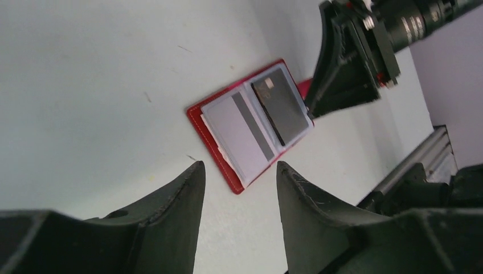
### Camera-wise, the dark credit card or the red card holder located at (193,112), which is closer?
the red card holder

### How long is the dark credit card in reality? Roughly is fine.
85 mm

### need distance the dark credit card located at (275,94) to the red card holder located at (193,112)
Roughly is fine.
109 mm

